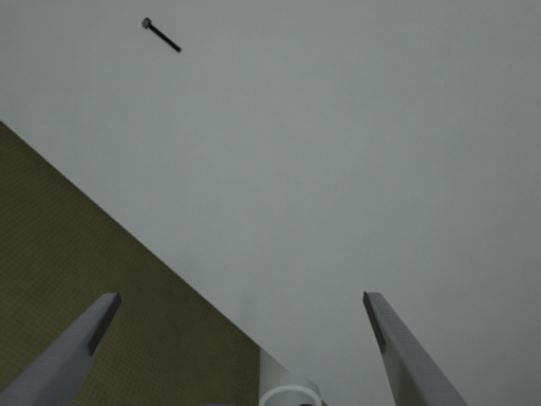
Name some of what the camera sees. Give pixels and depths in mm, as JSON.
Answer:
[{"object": "bolt", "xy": [148, 25], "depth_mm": 301}]

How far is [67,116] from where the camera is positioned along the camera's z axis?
1.113ft

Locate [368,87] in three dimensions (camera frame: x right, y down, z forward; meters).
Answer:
(0.093, -0.110, 0.328)

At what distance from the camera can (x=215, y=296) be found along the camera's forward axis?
1.419 feet

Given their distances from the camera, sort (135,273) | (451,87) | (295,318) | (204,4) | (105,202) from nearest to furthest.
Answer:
(204,4)
(451,87)
(105,202)
(295,318)
(135,273)

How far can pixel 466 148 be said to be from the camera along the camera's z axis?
35.4 centimetres

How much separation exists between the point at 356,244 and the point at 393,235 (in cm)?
4.3

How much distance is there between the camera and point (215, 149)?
35.3 cm

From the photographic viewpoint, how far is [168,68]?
32.1cm

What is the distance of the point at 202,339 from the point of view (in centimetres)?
89.7

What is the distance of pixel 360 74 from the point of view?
0.324m

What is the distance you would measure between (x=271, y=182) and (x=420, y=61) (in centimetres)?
18.2

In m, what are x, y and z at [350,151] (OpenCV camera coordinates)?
(0.082, -0.053, 0.355)

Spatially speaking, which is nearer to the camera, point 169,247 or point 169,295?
point 169,247

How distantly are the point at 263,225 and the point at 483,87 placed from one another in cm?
25.7

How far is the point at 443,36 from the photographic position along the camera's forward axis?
31.0cm

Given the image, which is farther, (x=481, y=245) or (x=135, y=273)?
(x=135, y=273)

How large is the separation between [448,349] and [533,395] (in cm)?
17.4
